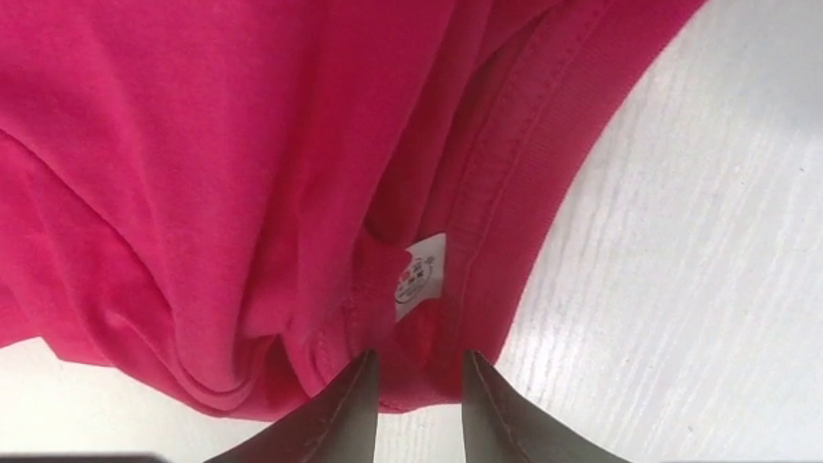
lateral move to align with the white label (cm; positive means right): 0.1
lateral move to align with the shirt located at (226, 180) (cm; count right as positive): -4.3
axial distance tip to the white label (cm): 2.4
